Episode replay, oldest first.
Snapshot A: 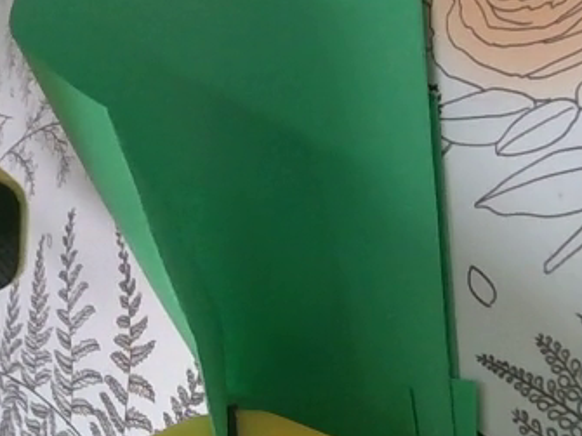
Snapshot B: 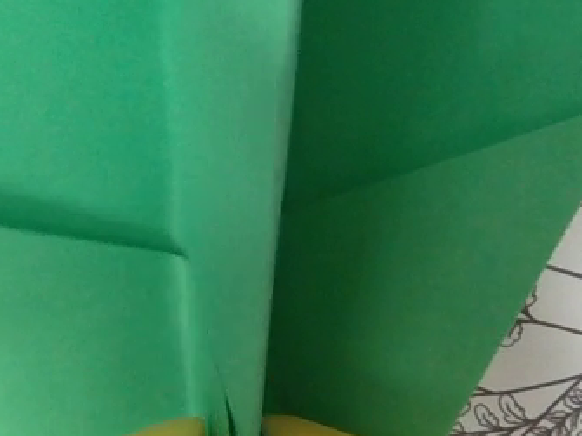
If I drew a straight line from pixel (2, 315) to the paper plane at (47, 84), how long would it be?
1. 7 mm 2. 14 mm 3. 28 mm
3. 28 mm
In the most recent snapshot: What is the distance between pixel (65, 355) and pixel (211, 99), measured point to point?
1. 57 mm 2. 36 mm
2. 36 mm
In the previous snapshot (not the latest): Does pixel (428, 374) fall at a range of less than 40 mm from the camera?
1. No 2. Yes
1. No
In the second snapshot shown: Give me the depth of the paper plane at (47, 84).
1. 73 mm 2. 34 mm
1. 73 mm
